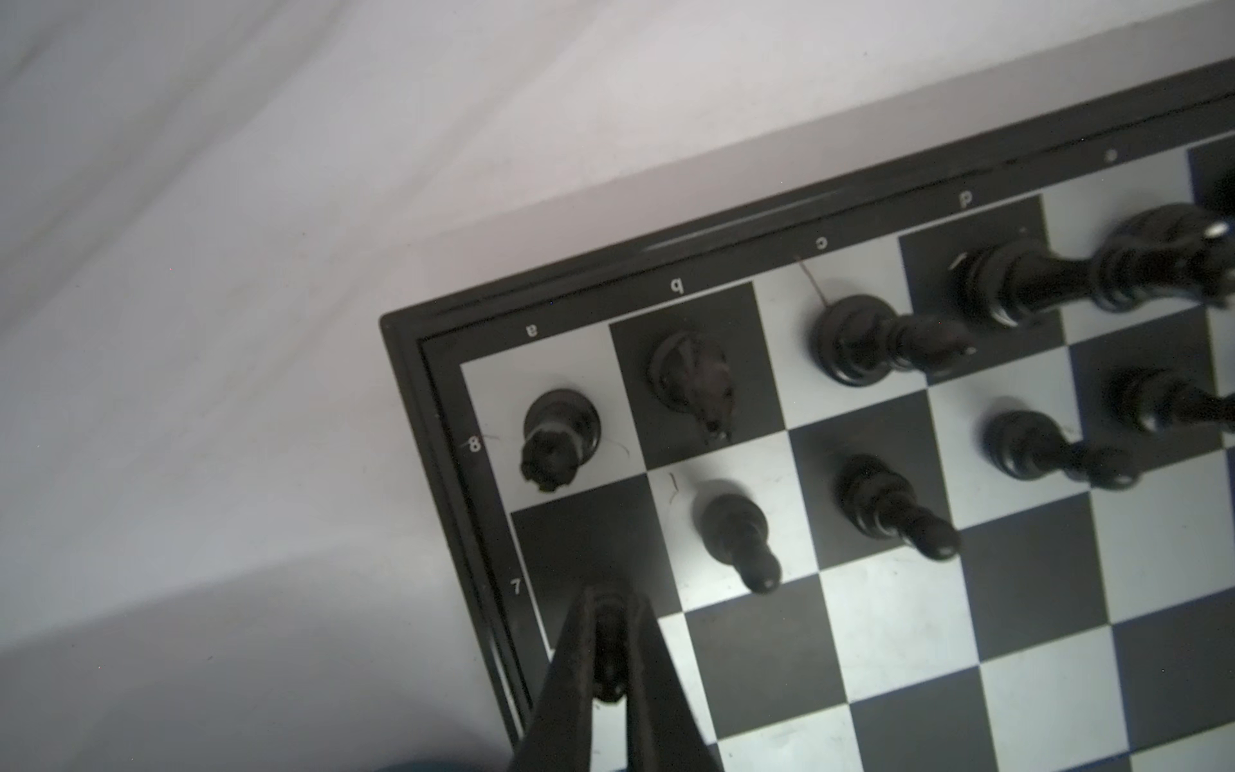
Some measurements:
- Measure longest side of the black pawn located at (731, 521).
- 23 mm.
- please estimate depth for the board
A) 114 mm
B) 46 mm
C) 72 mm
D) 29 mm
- A
